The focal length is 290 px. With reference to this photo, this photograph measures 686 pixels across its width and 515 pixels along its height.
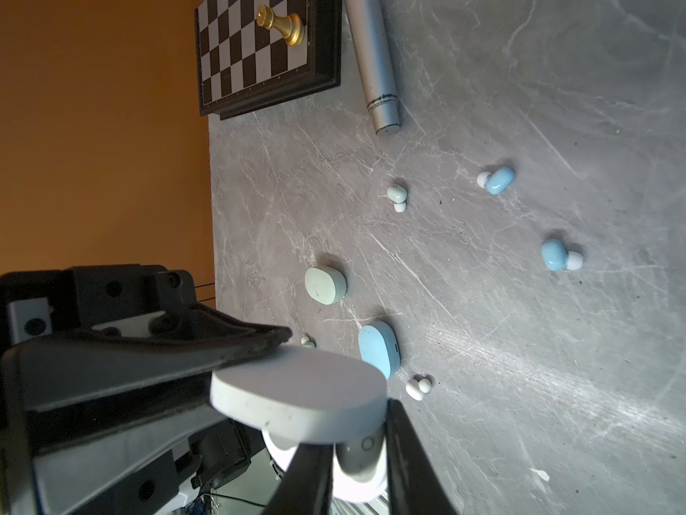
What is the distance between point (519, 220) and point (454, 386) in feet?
0.525

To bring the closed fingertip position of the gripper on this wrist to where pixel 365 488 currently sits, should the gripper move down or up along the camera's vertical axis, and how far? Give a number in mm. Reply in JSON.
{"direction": "down", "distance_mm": 27}

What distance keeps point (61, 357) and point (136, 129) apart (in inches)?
24.42

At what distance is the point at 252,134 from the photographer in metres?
0.481

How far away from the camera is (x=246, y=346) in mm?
93

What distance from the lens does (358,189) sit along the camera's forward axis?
1.098 feet

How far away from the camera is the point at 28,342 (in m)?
0.098

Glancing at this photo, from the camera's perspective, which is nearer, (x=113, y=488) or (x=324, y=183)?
(x=113, y=488)

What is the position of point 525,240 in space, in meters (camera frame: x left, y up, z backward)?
(-0.144, 0.013, -0.219)

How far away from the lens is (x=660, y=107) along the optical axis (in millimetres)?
160

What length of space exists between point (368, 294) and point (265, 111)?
31.0 cm

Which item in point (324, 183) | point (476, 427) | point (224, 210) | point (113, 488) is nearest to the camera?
point (113, 488)

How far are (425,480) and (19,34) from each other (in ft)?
2.403

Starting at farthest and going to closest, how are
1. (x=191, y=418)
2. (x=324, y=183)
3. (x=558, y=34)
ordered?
(x=324, y=183), (x=558, y=34), (x=191, y=418)

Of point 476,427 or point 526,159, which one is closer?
point 526,159

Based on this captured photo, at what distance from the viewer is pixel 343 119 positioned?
13.27 inches

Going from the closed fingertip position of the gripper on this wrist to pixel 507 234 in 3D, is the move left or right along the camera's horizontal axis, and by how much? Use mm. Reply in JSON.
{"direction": "right", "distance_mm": 130}

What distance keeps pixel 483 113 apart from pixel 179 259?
0.657 metres

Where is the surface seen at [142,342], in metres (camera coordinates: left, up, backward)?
(0.066, -0.026, -0.100)

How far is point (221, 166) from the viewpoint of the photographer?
573mm

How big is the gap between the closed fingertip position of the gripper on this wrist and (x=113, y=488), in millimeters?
97

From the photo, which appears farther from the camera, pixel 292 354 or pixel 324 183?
pixel 324 183

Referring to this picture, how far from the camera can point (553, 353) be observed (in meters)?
0.216

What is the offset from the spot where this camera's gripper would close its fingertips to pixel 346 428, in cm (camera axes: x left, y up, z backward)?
(0.3, 0.7, 2.0)

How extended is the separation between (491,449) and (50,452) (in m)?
0.300

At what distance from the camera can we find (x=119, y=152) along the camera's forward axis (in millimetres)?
558

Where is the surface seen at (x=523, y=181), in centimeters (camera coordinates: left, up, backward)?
(-14.0, 5.6, -21.5)
